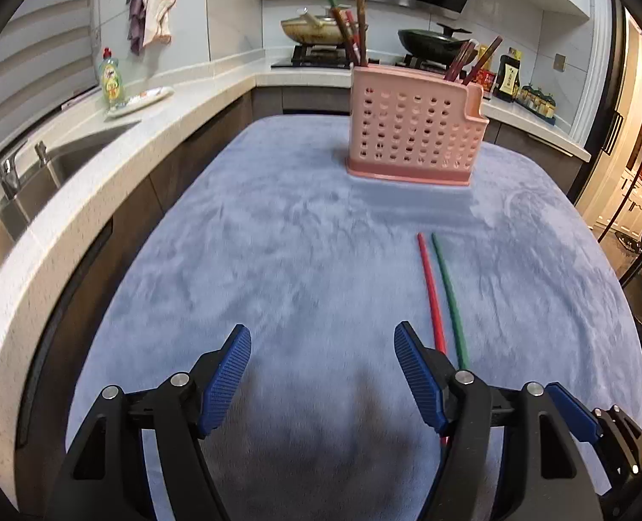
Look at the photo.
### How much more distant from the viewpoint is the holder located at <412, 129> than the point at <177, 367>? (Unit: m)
0.114

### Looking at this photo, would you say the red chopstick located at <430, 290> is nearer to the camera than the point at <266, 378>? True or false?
false

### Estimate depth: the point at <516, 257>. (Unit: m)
0.241

